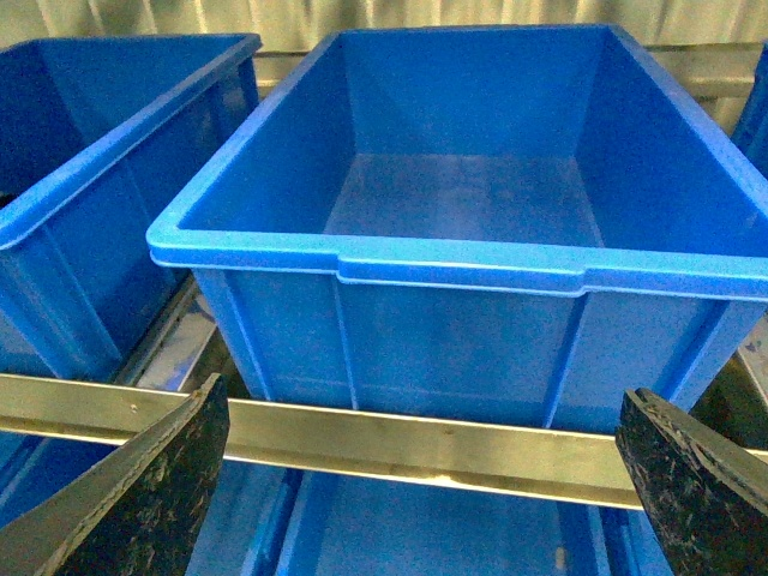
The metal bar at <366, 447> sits 35 cm from the camera.
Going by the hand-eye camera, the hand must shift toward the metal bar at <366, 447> down.
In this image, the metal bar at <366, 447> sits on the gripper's left.
